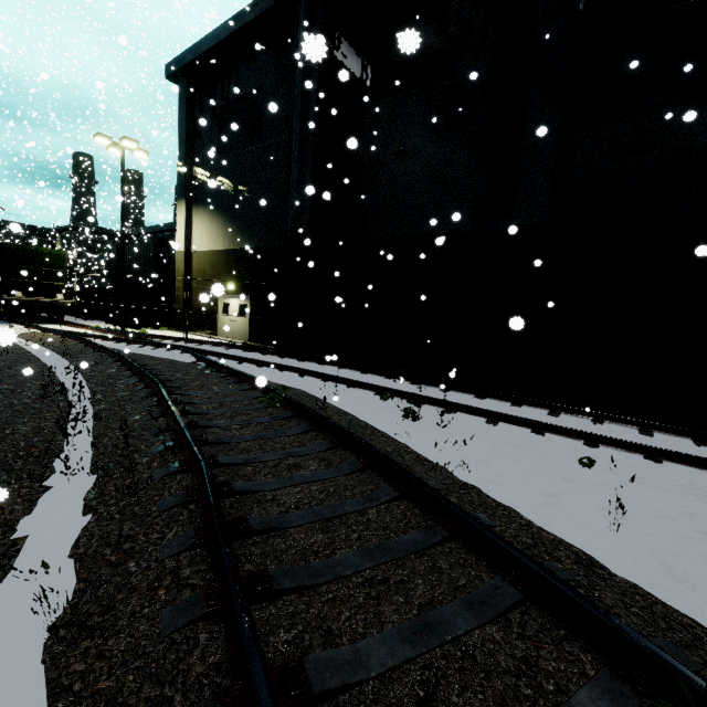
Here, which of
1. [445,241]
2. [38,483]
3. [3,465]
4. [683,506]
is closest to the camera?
[38,483]

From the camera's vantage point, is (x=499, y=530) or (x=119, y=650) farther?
(x=499, y=530)

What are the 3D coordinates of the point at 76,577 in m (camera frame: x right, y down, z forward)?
(-2.09, 1.69, 2.67)

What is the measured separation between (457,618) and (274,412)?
495 centimetres

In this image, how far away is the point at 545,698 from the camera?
1978 mm

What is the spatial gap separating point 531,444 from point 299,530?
15.7 feet

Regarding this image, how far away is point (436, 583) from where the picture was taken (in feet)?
9.08

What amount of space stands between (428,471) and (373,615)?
8.46ft

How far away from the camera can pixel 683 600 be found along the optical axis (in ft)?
9.57

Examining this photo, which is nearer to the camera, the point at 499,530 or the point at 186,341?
the point at 499,530

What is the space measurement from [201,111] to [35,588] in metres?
24.9

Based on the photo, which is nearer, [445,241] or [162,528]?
[162,528]

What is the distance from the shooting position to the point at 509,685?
2.04 m

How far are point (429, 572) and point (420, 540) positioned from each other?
0.35 meters

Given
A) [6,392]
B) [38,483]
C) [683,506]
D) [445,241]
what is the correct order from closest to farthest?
[38,483] < [683,506] < [6,392] < [445,241]

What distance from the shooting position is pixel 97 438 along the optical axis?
5.26 m

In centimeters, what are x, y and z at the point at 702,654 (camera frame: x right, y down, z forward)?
(233, 201, 236)

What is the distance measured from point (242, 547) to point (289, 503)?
796 millimetres

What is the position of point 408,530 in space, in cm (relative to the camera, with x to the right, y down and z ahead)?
(53, 171, 341)

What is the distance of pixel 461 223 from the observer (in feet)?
39.1

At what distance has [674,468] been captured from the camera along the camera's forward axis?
550 cm

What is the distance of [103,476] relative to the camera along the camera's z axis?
414 cm

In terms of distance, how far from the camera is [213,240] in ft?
67.6
